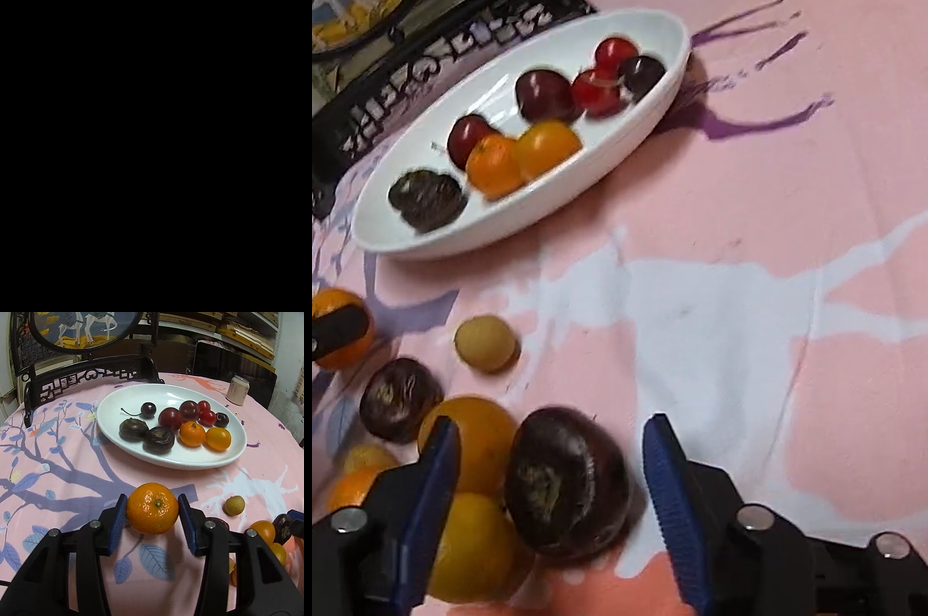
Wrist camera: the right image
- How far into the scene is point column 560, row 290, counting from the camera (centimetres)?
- 20.7 cm
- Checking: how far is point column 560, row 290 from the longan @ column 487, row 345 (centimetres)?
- 4.1 cm
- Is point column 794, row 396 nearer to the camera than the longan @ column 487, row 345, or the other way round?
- point column 794, row 396
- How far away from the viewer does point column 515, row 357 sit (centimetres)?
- 19.6 cm
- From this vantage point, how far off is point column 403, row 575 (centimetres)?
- 6.5 cm
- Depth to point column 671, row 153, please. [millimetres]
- 233 mm
